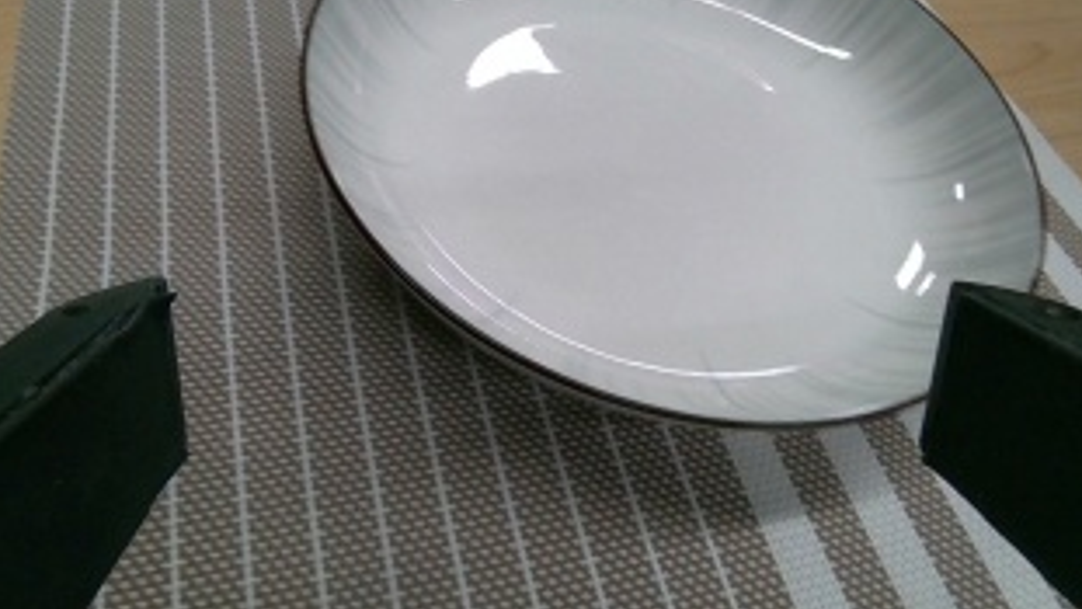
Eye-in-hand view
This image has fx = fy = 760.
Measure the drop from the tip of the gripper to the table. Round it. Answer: 6 centimetres.
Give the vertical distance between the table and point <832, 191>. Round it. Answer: 0 centimetres.
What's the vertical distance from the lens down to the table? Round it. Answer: 15 centimetres.
